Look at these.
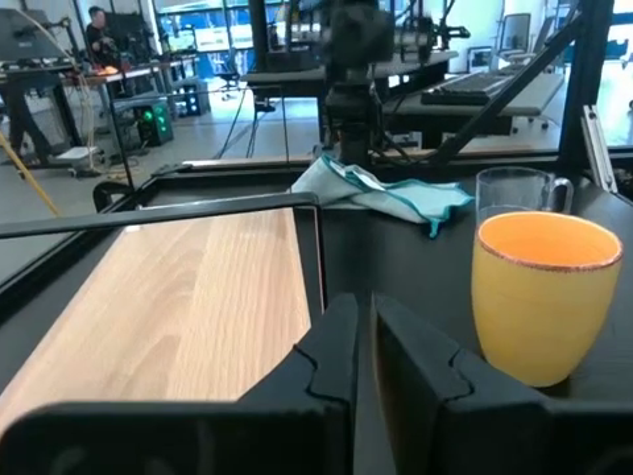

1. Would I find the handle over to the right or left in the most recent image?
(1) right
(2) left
(1) right
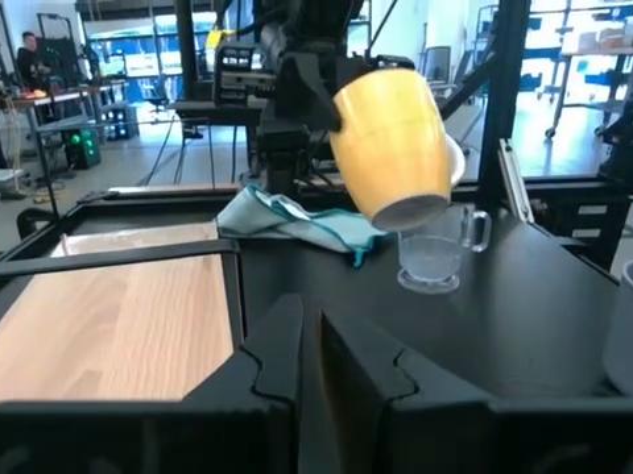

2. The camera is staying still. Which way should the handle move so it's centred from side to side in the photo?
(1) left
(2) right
(1) left
